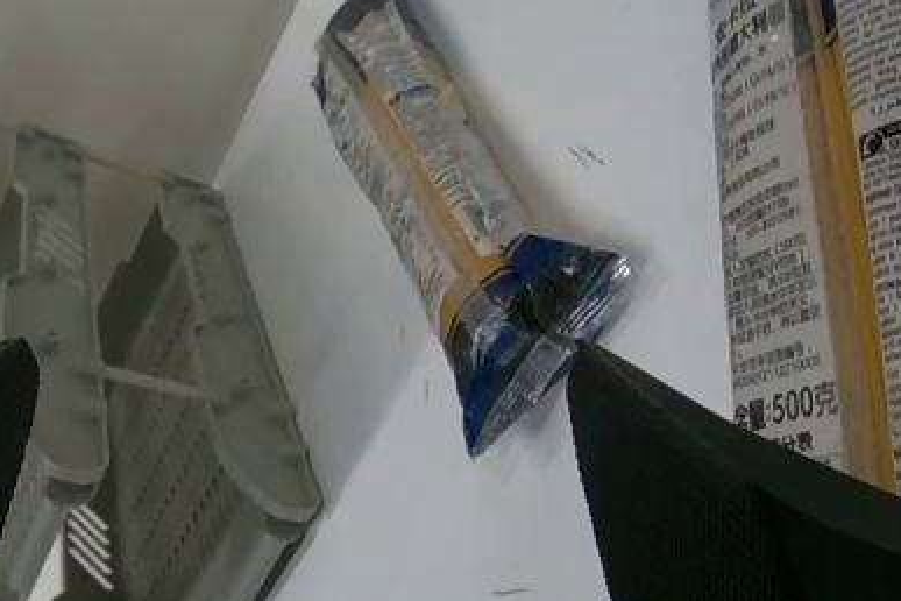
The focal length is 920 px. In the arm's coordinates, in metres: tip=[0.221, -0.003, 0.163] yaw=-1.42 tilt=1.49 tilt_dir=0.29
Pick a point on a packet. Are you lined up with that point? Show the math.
Packet: at (513, 294)
Where the gripper would land, going straight down: (878, 503)
Offset right in the picture ≈ -0.082 m
Offset up in the picture ≈ 0.085 m
Picture right, in the arm's axes = (cos(yaw), sin(yaw)) = (cos(-1.42), sin(-1.42)) = (0.150, -0.989)
Picture up, in the arm's axes = (-sin(yaw), cos(yaw)) = (0.989, 0.150)
Move = offset right × picture right + offset up × picture up = -0.082 × (0.150, -0.989) + 0.085 × (0.989, 0.150) = (0.072, 0.094) m
Target = tip + move = (0.221, -0.003) + (0.072, 0.094) = (0.293, 0.091) m
Length of the move = √(0.072² + 0.094²) = 0.118 m
Lined up (within 0.02 m)? 0.118 ≥ 0.02, so no
